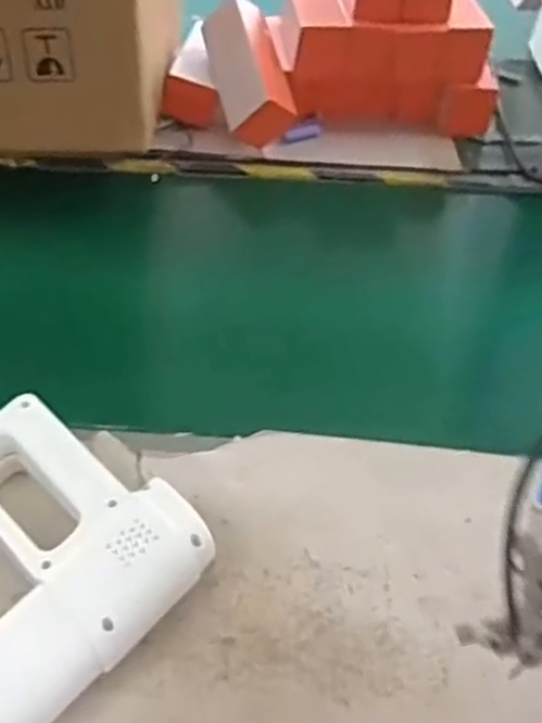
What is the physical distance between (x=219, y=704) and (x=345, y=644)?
9.4 centimetres

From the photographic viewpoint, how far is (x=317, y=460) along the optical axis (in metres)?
0.623

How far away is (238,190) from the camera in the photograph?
37.02 inches

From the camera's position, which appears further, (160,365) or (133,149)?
(160,365)

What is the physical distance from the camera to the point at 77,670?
450 millimetres

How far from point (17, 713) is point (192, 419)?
1.742 ft

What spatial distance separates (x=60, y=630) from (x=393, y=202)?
0.661 metres

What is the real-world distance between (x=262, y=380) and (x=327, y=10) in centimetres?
45.6

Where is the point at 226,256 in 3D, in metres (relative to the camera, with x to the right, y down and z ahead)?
(-0.055, -0.127, 0.952)

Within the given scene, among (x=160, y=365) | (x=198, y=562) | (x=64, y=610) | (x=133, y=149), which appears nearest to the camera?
(x=64, y=610)

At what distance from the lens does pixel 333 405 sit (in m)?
0.939

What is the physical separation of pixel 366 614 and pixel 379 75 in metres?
0.683

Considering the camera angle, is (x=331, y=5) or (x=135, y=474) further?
(x=331, y=5)

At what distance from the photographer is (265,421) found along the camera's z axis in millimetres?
942

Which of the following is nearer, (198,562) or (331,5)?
(198,562)

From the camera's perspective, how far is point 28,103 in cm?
80.1

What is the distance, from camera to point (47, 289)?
35.99 inches

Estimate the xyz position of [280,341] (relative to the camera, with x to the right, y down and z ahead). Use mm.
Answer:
(10, -24, 947)

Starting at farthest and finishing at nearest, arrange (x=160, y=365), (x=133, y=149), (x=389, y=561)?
(x=160, y=365) > (x=133, y=149) > (x=389, y=561)

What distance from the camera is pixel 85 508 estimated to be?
528 millimetres

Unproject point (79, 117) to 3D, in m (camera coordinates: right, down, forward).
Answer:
(-0.203, -0.258, 0.816)

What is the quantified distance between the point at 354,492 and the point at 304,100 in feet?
1.855

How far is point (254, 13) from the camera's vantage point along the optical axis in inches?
37.66
